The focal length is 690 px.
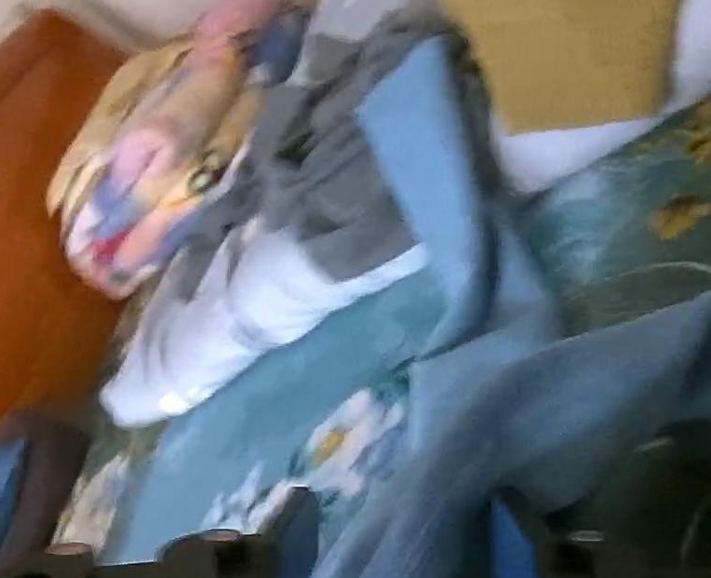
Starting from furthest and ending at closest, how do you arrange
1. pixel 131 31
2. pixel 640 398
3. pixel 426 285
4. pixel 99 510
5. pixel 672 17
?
pixel 131 31 > pixel 99 510 > pixel 426 285 > pixel 672 17 > pixel 640 398

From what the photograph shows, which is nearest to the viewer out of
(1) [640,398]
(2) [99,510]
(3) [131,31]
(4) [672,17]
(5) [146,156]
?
(1) [640,398]

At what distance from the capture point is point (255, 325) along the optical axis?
55.9cm

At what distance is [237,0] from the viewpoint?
1362mm

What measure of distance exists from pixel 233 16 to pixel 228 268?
2.909 feet

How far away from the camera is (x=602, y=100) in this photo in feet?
1.035

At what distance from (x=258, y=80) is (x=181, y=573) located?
124.3 cm

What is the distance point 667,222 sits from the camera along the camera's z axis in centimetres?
28.8

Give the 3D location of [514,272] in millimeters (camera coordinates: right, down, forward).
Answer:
(77, -9, 336)

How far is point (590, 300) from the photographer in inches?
11.95

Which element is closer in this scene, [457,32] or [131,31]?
[457,32]

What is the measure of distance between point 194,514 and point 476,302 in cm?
34.2

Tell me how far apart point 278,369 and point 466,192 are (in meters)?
0.267

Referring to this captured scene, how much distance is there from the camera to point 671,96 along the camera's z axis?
0.306 m

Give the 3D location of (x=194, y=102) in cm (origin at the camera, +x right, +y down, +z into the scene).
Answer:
(-26.6, -30.9, 110.5)

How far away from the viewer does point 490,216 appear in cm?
35.5

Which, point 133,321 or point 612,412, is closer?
point 612,412

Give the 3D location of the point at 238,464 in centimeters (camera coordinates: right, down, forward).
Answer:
(-9.2, 13.6, 52.9)

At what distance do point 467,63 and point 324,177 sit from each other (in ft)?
0.376

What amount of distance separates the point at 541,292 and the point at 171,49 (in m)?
1.210

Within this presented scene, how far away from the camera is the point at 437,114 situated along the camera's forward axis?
0.382 metres

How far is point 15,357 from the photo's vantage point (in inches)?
46.04

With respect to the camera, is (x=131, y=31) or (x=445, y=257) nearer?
(x=445, y=257)
